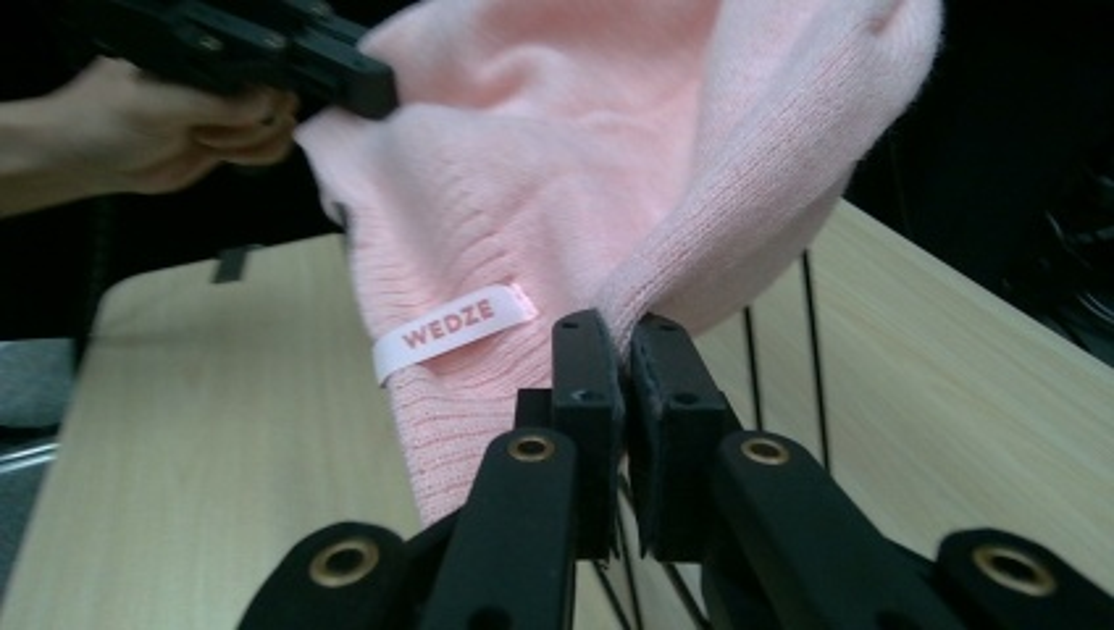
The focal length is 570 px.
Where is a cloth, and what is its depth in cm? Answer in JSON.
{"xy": [605, 164], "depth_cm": 17.0}
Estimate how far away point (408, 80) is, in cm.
21.8
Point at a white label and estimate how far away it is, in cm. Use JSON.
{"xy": [492, 308], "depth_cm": 15.1}
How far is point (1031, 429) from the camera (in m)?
0.315
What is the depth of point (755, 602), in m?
0.063
